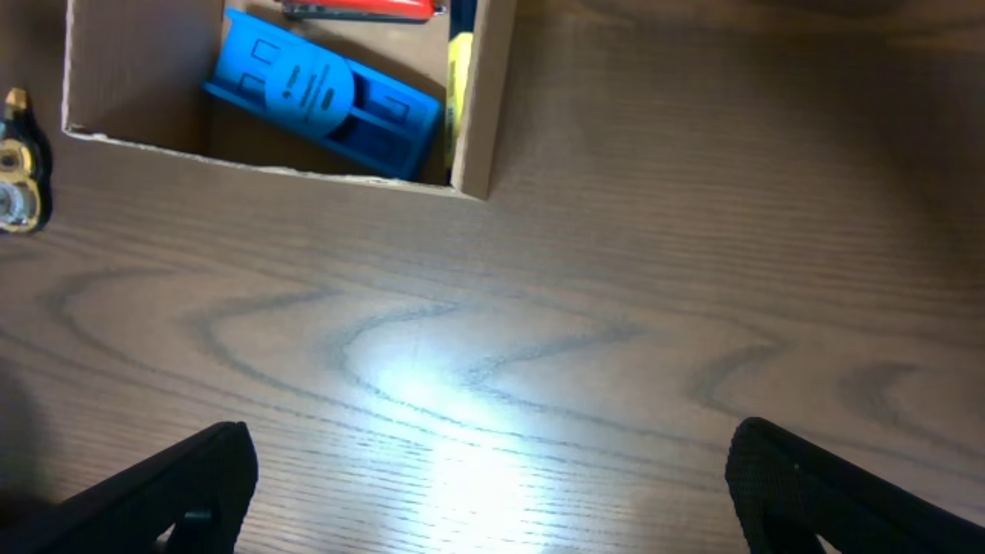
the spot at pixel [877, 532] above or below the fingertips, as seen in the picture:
Below.
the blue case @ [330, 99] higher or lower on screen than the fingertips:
Higher.
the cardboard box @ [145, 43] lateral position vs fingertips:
Left 7.2 inches.
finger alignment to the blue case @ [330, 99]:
Left 3.6 inches and up 1.7 inches.
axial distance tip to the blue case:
9.0 inches.
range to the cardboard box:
10.3 inches.
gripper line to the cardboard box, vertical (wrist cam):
Up 2.9 inches.
